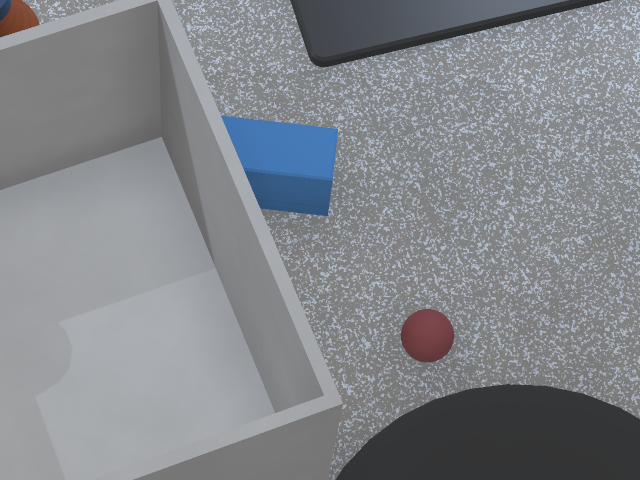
### How much distance separates the camera from the ball seen at (427, 335)?
Its depth is about 4.1 ft.

### Does the spot at (339, 33) appear deeper in the image than the spot at (138, 3)? (yes/no)
yes

### Range to the block seen at (286, 163)?
4.1 ft or so.

### How far does the camera sit from the spot at (263, 463)?
Estimated at 3.6 ft.

### Find the distance between the spot at (47, 321) and the camera.
Roughly 4.1 ft.

### i need the depth for the spot at (75, 279)
4.2 ft.

### Depth estimate for the spot at (425, 415), please.
Somewhere near 4.1 ft.

### Kindly provide the distance between the block seen at (286, 163) and the ball seen at (427, 335).
It's about 0.4 ft.

